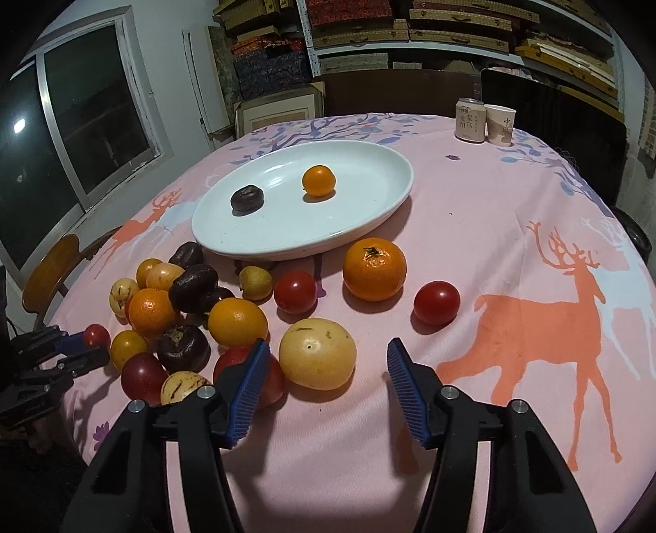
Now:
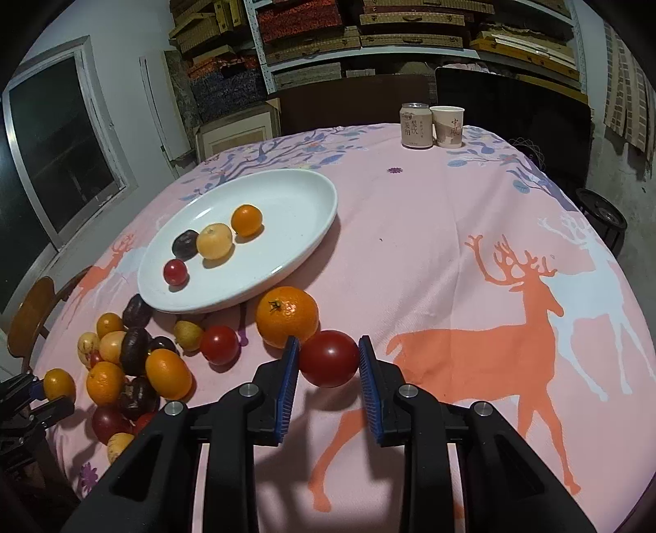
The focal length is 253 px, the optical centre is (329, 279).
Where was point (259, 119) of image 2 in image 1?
[302, 100]
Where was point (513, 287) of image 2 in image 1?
[566, 271]
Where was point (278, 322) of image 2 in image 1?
[374, 268]
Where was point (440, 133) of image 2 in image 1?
[492, 131]
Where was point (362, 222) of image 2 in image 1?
[431, 197]
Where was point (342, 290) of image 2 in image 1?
[421, 252]
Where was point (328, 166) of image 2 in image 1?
[387, 146]
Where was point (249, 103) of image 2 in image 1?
[292, 84]
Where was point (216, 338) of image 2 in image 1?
[295, 284]
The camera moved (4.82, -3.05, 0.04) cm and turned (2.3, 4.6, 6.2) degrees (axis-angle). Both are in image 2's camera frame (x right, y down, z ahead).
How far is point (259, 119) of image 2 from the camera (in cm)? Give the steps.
Match in image 1: (302, 100)
Lens distortion: too large to triangulate
Depth by eye ≈ 121.2 cm
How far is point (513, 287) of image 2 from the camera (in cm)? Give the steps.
Match in image 1: (566, 271)
Lens distortion: too large to triangulate
Depth by eye ≈ 17.5 cm
